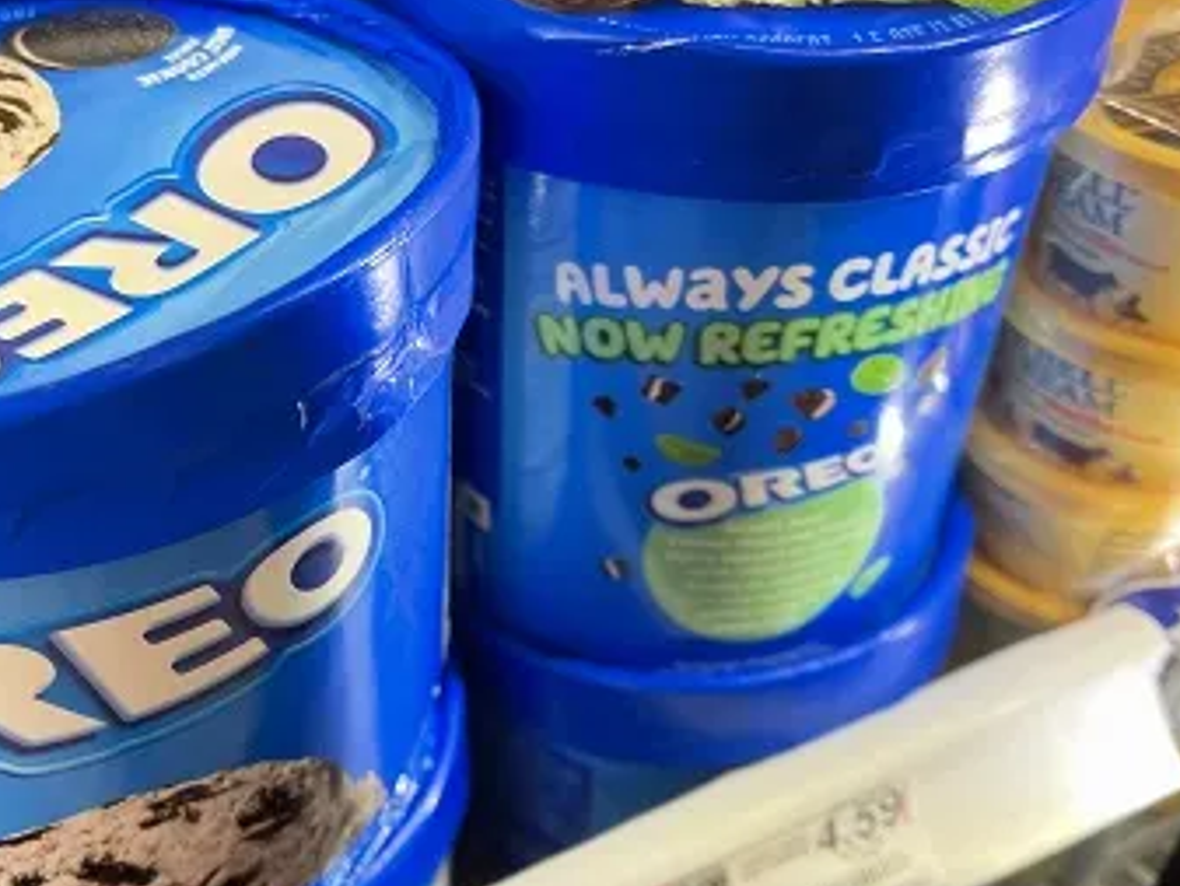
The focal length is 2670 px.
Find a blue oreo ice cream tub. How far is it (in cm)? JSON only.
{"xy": [744, 183], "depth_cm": 44.7}
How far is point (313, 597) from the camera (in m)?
0.432
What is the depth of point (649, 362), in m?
0.474
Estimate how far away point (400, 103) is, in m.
0.443
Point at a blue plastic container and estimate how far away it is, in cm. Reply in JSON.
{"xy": [670, 719], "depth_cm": 52.7}
